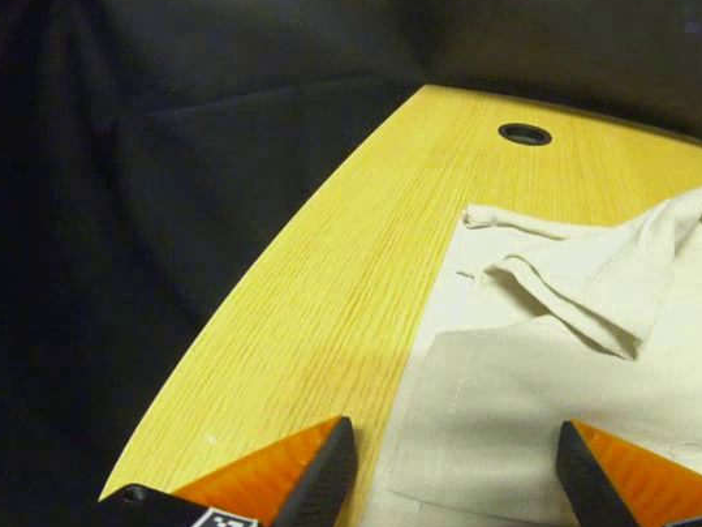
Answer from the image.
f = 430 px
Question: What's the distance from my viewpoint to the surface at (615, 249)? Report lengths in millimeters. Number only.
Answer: 176

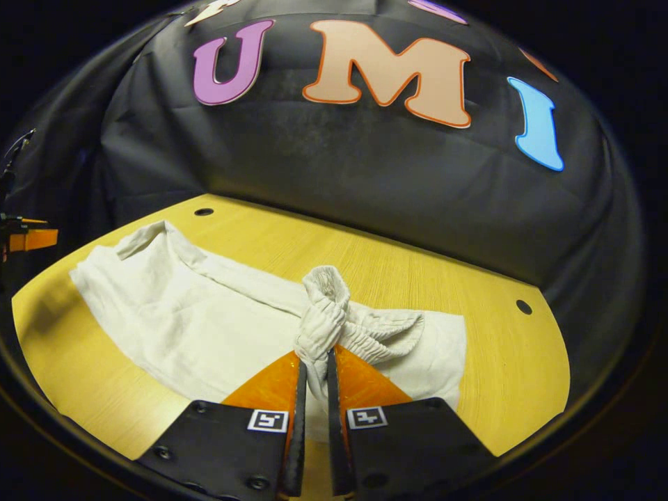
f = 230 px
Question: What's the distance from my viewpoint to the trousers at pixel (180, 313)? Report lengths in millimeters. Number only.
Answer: 226

